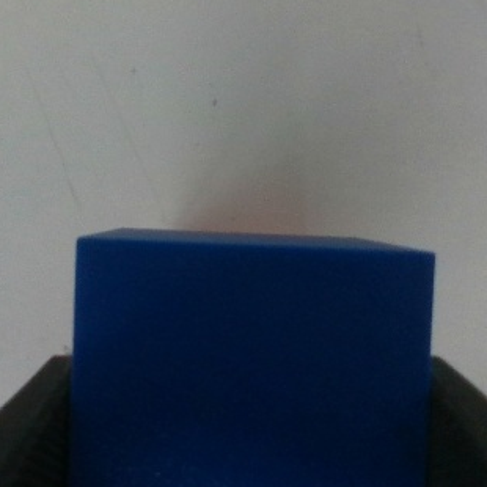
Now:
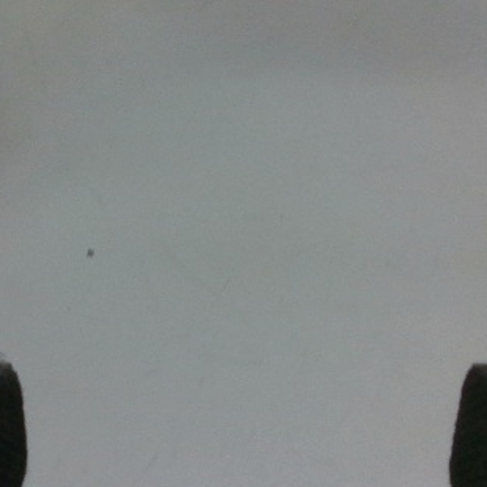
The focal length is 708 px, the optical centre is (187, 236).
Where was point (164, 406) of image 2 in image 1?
out of view
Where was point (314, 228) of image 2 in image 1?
out of view
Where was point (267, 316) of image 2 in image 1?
out of view
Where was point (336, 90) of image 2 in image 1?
out of view
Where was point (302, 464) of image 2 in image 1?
out of view
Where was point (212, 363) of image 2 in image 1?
out of view
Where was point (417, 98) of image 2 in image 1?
out of view
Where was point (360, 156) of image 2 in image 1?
out of view
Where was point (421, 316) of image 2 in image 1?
out of view
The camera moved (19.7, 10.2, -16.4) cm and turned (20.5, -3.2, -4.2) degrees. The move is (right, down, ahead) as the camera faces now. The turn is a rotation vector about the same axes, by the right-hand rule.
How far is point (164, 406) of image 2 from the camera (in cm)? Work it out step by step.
Match in image 1: out of view, so can't triangulate
Depth by eye ≈ 35.0 cm
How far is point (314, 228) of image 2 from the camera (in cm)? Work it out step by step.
Match in image 1: out of view, so can't triangulate
Depth by eye ≈ 38.0 cm
